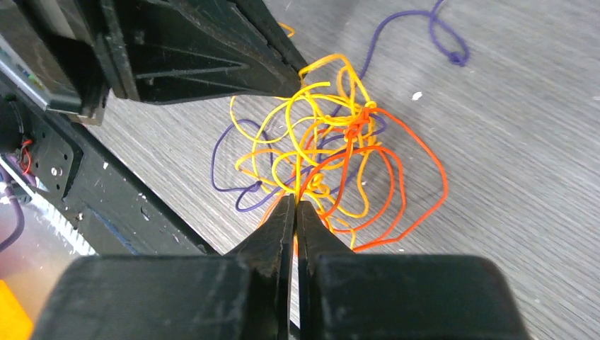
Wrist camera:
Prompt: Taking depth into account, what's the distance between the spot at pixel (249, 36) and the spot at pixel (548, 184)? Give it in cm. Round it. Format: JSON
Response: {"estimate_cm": 17}

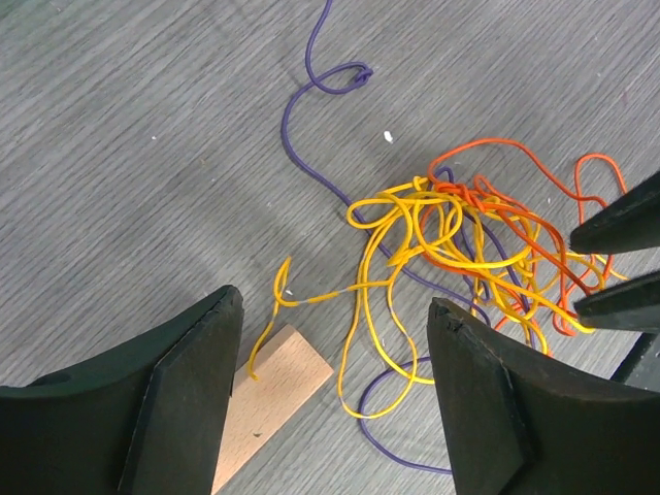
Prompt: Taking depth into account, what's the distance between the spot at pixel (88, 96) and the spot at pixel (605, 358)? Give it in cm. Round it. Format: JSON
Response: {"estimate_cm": 28}

